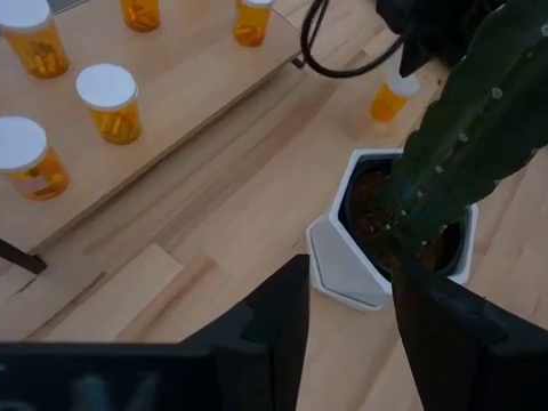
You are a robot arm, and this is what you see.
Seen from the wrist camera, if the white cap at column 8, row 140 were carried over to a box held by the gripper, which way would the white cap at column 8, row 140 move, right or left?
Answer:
Right
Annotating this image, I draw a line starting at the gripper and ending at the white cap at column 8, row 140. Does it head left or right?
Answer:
Left
